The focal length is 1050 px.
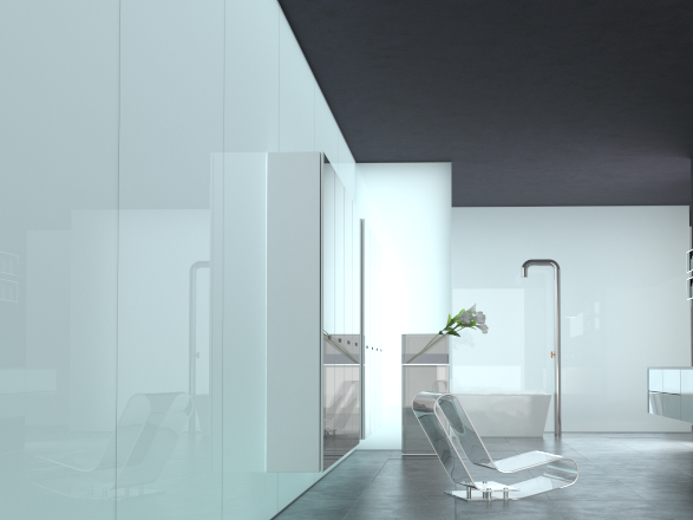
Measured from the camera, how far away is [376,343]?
39.4 feet

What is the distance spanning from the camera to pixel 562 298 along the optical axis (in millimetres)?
17258

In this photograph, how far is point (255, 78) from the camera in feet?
23.1

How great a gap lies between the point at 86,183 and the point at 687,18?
19.1 feet

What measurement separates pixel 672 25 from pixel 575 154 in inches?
197

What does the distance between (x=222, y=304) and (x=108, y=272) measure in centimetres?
194

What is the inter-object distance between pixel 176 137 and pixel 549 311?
1299 centimetres

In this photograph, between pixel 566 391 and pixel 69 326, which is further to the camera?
pixel 566 391

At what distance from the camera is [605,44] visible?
347 inches

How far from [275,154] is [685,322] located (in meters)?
11.5

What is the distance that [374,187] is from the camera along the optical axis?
1388 cm

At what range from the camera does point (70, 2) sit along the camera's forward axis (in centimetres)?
370

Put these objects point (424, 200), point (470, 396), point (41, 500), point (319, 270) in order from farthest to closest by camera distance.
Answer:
point (470, 396) → point (424, 200) → point (319, 270) → point (41, 500)

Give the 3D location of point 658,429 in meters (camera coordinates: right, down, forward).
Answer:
(5.14, 2.79, 16.86)

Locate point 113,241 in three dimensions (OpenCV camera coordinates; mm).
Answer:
(-887, -67, 4092)

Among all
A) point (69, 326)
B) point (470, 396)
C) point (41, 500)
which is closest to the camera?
point (41, 500)

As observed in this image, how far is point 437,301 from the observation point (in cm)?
1363

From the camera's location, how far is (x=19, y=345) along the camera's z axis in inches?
126

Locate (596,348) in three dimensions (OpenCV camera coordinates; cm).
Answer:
(416, 146, 1711)

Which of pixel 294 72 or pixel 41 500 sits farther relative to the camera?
pixel 294 72

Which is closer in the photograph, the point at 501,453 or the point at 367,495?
the point at 367,495

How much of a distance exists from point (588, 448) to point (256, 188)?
8.18m

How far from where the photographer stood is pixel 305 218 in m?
7.32
